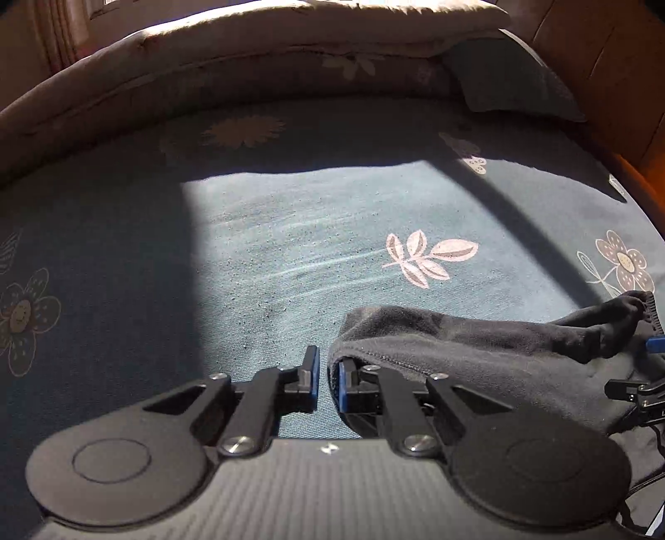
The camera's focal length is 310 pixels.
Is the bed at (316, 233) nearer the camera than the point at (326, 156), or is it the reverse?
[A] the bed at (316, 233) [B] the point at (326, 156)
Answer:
A
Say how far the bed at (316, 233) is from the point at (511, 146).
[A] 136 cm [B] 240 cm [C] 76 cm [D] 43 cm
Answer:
D
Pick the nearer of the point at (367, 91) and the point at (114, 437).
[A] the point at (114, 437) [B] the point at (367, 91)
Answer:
A
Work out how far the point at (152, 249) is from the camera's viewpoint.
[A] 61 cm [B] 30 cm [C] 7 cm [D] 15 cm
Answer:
B
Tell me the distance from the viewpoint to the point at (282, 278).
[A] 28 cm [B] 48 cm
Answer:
A
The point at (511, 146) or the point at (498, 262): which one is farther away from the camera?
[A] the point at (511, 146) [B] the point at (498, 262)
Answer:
A
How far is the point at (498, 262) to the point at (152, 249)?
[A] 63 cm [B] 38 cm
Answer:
B
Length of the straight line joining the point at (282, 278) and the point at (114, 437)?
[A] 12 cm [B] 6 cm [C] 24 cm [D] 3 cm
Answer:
C
